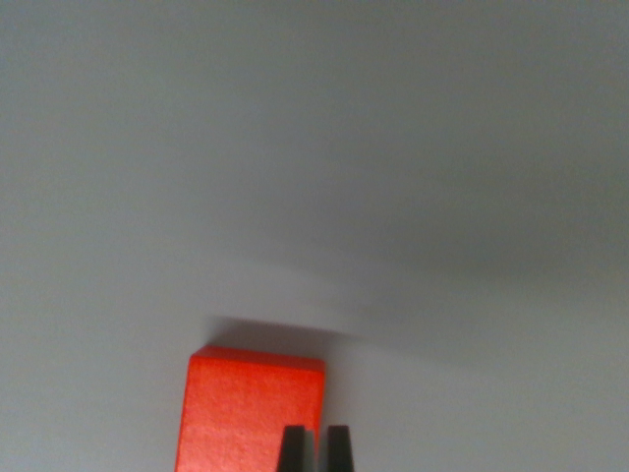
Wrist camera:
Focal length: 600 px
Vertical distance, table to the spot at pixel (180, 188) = 0 mm
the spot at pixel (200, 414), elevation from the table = 21 mm
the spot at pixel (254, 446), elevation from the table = 21 mm
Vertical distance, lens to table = 212 mm
